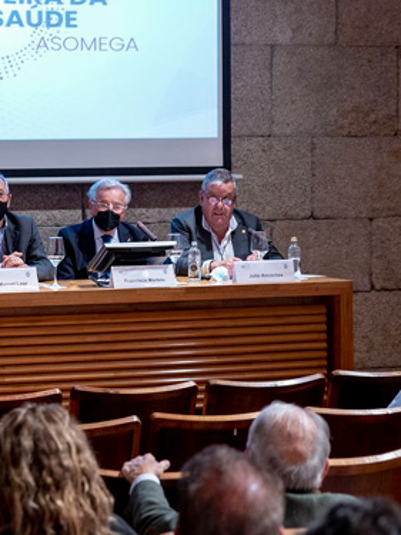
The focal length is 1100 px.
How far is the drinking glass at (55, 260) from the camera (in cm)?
510.5
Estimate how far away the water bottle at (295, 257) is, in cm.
527.7
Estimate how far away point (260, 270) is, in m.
4.906
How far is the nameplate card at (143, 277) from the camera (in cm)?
476.6
